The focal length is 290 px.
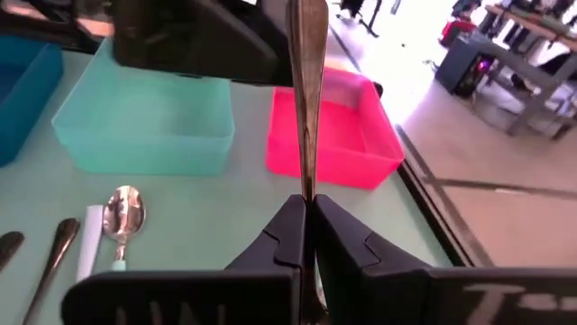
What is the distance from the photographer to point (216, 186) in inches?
14.64

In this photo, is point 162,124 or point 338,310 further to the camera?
point 162,124

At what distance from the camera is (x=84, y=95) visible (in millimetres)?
369

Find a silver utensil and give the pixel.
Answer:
(306, 89)

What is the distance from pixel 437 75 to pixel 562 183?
5.322ft

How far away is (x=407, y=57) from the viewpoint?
3.779m

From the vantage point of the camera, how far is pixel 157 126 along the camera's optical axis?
1.396 ft

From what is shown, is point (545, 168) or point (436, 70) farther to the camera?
point (436, 70)

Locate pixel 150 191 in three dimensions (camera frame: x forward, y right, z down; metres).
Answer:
(0.343, -0.160, 0.035)

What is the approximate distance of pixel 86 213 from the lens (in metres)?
0.303

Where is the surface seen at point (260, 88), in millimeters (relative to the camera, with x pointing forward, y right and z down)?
(588, -53, -145)

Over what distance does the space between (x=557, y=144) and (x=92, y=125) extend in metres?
3.732

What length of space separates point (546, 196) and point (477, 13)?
9.202 feet

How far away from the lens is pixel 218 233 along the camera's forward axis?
1.056 feet

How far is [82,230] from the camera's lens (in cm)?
28.9

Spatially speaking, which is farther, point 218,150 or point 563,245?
point 563,245

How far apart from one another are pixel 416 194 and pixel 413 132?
213.6 centimetres

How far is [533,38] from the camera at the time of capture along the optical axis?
301.9cm
